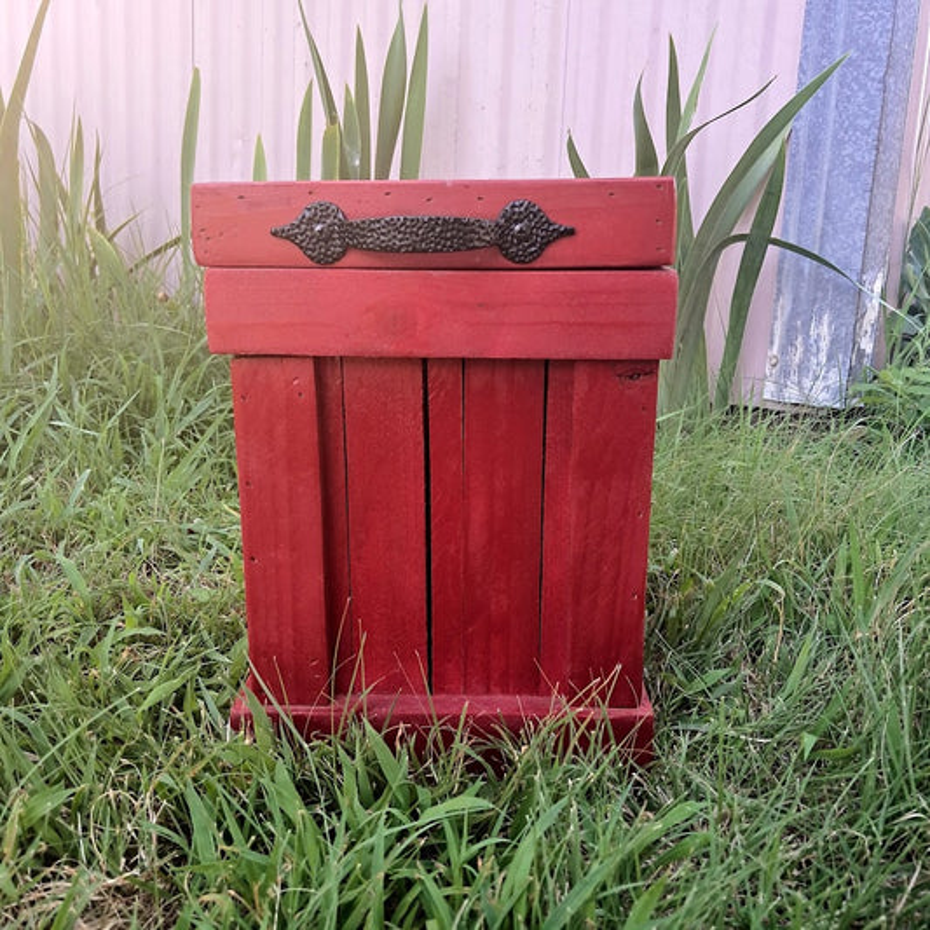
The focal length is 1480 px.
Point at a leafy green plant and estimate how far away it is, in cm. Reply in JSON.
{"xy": [712, 224], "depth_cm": 181.1}
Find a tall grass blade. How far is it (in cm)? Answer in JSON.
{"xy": [707, 243], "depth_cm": 181.8}
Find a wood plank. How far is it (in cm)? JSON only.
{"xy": [566, 203], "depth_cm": 105.1}
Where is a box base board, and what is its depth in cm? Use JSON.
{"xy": [458, 718], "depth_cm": 115.6}
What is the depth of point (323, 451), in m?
1.124
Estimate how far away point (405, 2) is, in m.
1.971
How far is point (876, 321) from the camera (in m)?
1.859
